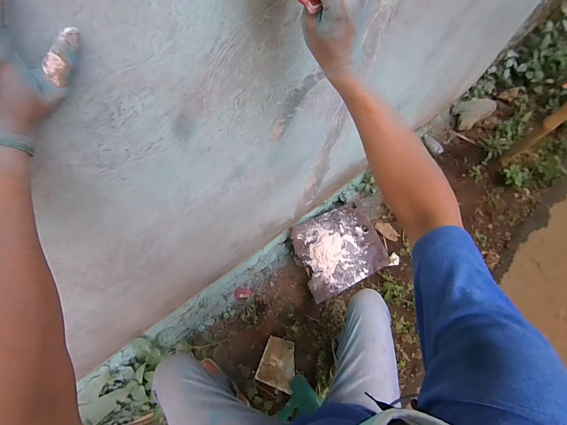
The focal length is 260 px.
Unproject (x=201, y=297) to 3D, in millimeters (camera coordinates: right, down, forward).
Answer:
(-348, 362, 1097)

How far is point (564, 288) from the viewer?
50.02 inches

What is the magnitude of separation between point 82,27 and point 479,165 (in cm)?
183.0

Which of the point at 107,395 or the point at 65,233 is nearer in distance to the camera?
the point at 65,233

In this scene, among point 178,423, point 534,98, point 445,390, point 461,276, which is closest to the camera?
point 445,390

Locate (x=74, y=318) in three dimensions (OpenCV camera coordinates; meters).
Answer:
(-0.495, 0.251, 0.613)

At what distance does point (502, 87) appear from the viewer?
1.762 meters

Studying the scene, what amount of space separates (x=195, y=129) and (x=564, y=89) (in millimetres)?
2634

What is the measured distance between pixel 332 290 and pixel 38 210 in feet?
3.393

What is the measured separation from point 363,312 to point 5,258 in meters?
0.713

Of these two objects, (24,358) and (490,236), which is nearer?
(24,358)

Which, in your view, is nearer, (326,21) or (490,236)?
(326,21)

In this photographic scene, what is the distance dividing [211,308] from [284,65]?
1016mm

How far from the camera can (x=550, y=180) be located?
1.505 m

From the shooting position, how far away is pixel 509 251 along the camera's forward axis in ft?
4.437

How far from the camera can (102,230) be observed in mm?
470

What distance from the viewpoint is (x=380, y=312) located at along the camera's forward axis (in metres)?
0.709

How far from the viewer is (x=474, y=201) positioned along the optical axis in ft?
4.737

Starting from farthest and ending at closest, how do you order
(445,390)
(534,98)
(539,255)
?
(534,98), (539,255), (445,390)

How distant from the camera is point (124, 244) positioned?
21.07 inches

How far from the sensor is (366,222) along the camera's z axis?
1263 millimetres

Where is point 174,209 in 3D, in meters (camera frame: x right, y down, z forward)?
(-0.233, -0.006, 0.553)

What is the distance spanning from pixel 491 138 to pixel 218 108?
1.814 metres
